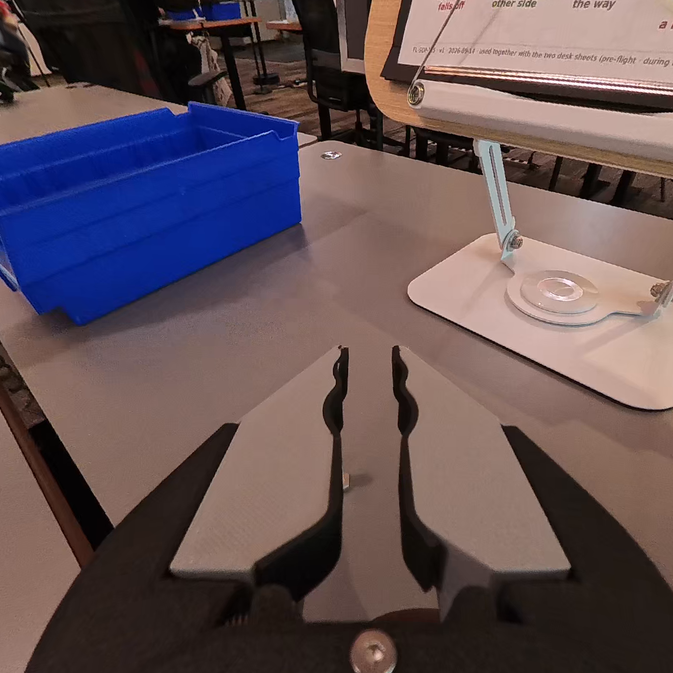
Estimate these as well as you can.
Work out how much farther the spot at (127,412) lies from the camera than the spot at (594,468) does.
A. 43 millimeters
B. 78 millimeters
B. 78 millimeters

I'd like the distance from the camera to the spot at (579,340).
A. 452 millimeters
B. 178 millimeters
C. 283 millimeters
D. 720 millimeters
C. 283 millimeters

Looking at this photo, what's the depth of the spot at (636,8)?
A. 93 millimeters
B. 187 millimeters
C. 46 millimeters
B. 187 millimeters

